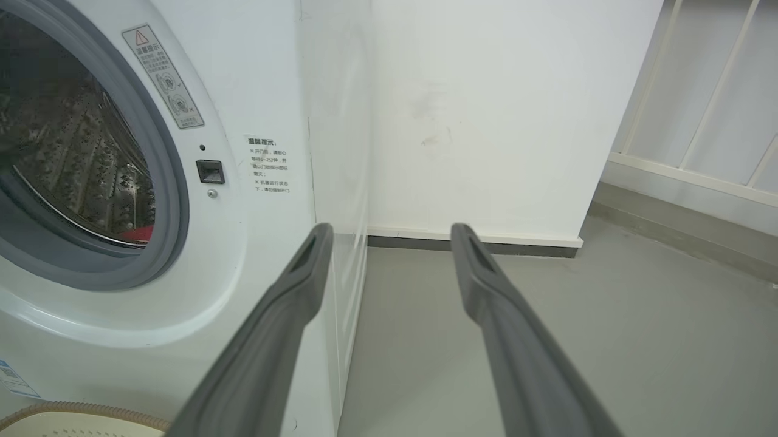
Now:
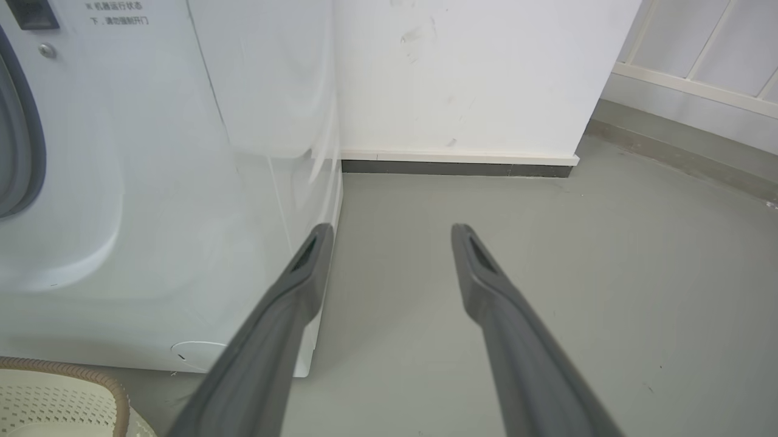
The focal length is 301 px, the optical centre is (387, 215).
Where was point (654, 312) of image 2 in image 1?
[661, 393]
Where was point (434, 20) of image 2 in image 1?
[450, 129]
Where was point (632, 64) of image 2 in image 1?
[628, 154]
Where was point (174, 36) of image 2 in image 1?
[302, 198]
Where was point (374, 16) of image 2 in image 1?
[401, 125]
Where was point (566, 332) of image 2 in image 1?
hidden
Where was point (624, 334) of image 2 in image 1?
[631, 414]
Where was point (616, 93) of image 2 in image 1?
[616, 178]
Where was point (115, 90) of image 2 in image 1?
[257, 221]
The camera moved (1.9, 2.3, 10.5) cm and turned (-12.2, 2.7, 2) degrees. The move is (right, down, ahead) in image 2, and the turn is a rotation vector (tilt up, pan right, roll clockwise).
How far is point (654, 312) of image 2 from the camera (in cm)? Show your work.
In image 1: (661, 393)
Lens distortion: too large to triangulate
Depth ≈ 57.1 cm
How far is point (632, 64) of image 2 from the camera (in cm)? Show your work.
In image 1: (628, 154)
Lens distortion: too large to triangulate
Depth ≈ 110.3 cm
